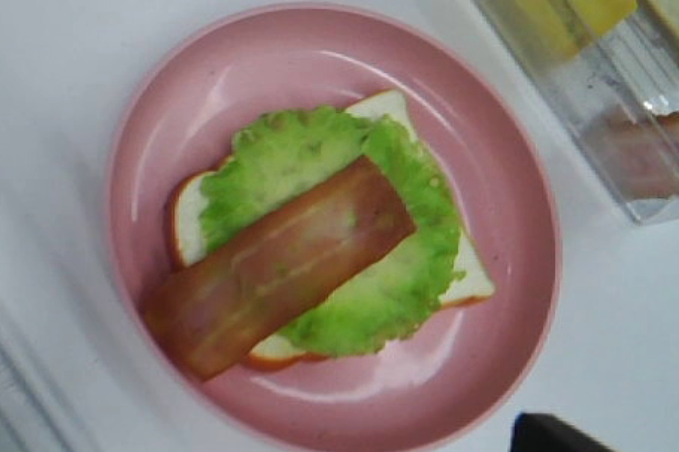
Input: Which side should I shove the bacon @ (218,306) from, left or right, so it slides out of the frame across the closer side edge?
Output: right
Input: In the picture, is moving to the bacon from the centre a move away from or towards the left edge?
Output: towards
